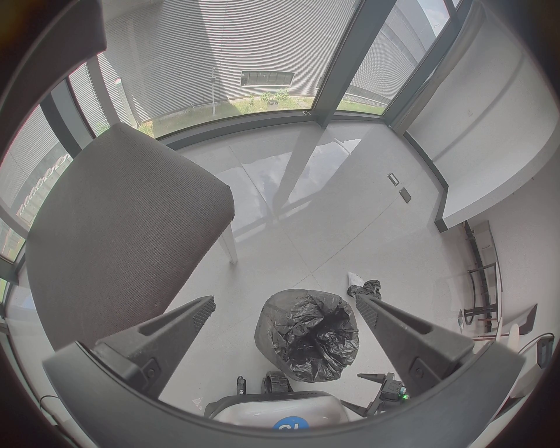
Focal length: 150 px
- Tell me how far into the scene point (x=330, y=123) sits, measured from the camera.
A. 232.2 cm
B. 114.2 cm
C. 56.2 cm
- B.
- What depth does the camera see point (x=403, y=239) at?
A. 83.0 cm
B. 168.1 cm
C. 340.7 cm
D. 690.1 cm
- A.
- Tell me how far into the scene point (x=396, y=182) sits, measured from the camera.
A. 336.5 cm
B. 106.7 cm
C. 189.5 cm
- B.
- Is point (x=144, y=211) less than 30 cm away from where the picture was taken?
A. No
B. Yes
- B.
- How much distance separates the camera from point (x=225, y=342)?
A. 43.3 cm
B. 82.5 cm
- A.
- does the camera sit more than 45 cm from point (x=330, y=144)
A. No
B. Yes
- B.
